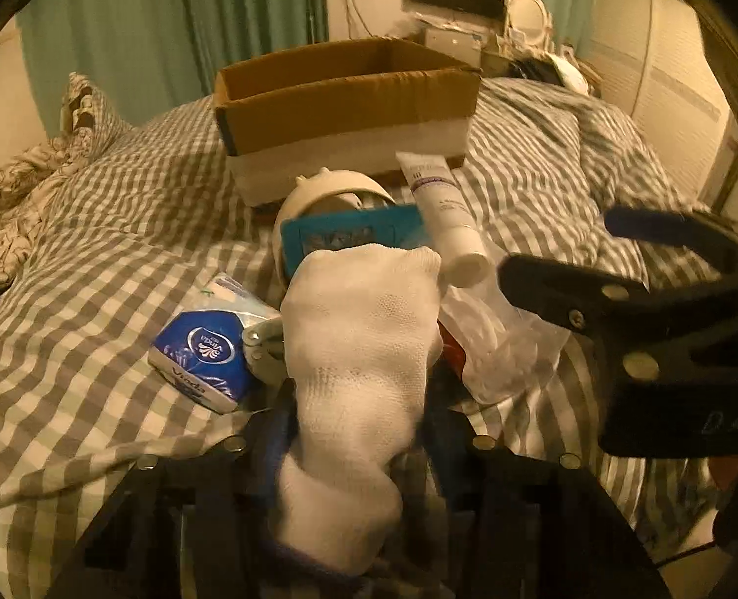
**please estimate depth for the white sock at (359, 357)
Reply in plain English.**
The white sock at (359, 357) sits about 3.6 inches away.

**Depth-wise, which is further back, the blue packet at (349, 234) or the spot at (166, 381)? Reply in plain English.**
The blue packet at (349, 234), it's more distant.

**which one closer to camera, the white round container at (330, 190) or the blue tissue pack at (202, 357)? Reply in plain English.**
Closer: the blue tissue pack

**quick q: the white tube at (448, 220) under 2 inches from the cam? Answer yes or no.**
no

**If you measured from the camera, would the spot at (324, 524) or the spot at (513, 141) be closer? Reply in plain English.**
The spot at (324, 524) is the nearer one.

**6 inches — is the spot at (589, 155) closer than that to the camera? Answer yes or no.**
no

